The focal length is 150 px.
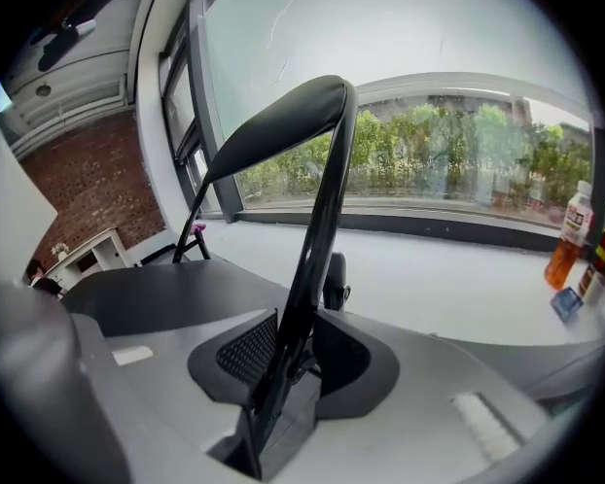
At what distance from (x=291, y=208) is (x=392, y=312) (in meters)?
0.526

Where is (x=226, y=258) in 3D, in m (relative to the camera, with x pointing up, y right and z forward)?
(-0.052, -0.244, 0.439)

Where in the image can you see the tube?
(318, 218)

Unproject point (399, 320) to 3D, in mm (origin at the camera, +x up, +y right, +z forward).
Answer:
(-108, 133, 170)

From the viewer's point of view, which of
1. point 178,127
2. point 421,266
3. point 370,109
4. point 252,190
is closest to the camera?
point 421,266

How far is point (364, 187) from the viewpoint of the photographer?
18.10 inches

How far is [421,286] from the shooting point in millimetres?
205

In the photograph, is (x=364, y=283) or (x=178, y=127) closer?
(x=364, y=283)

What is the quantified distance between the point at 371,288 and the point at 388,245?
0.471 feet

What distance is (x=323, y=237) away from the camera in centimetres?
9.3

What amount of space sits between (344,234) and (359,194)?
0.571 ft

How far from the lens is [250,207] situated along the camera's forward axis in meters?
0.826

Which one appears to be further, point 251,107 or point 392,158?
point 251,107

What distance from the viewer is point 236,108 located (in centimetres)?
51.9

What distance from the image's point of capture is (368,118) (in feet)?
1.119

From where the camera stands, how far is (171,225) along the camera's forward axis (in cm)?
116.2

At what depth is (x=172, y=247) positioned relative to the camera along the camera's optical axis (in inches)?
74.04

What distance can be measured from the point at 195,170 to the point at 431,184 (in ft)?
5.789
